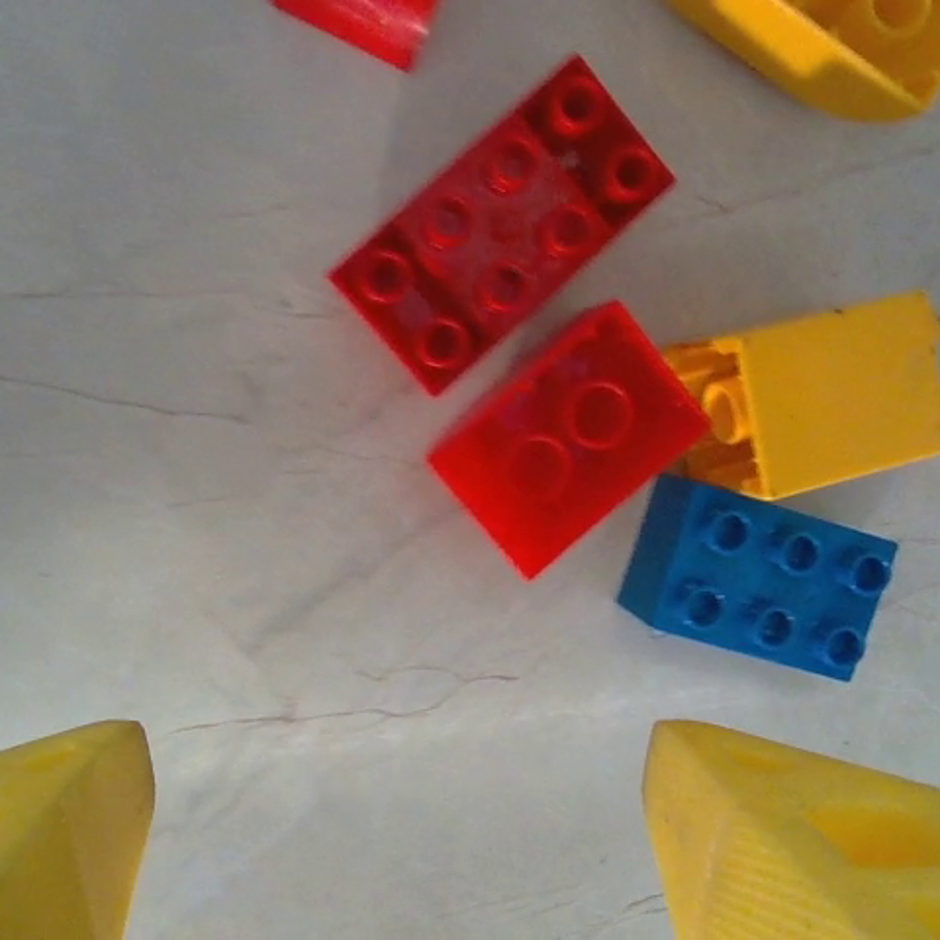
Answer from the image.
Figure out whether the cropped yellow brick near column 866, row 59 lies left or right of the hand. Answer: Going by the photo, right.
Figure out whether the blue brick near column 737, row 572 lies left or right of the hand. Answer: Going by the photo, right.
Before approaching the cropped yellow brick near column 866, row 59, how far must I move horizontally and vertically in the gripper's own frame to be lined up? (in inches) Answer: It's 3.6 inches to the right and 3.1 inches up in the gripper's frame.
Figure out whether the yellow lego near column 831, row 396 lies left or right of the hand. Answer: Going by the photo, right.
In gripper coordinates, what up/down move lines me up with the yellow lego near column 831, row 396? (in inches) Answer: In the gripper's own frame, the vertical correction needed to align with the yellow lego near column 831, row 396 is 0.9 inches up.
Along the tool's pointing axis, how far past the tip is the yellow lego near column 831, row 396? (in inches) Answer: 2.6 inches along the approach axis.
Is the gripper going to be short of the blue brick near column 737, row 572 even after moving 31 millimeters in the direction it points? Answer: yes
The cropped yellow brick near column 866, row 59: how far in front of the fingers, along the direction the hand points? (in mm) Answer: Roughly 99 millimeters ahead of the tips.
